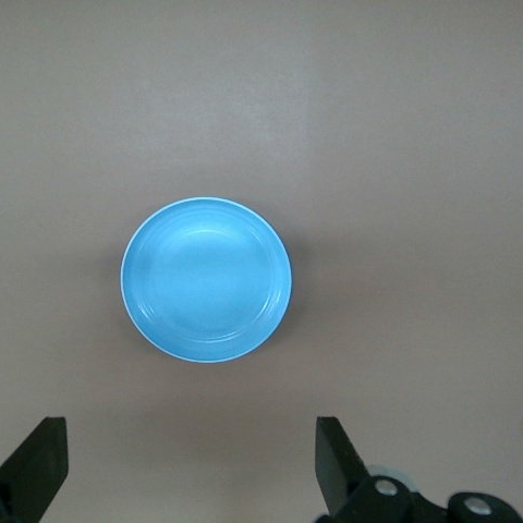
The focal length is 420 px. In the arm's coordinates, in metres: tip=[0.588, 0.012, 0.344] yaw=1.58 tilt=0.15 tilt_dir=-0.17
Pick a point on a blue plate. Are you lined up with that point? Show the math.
Blue plate: pixel (205, 267)
Where the gripper would land: (217, 248)
Offset right in the image ≈ -0.015 m
Offset up in the image ≈ -0.022 m
Image right, in the arm's axes = (cos(yaw), sin(yaw)) = (cos(1.58), sin(1.58)) = (-0.009, 1.000)
Image up, in the arm's axes = (-sin(yaw), cos(yaw)) = (-1.000, -0.009)
Move = offset right * image right + offset up * image up = -0.015 * (-0.009, 1.000) + (-0.022) * (-1.000, -0.009) = (0.022, -0.015) m
Goal = tip + move = (0.588, 0.012) + (0.022, -0.015) = (0.610, -0.003) m
Distance to move = sqrt(0.022^2 + (-0.015)^2) = 0.027 m
Lined up (within 0.02 m)? 0.027 >= 0.02, so no
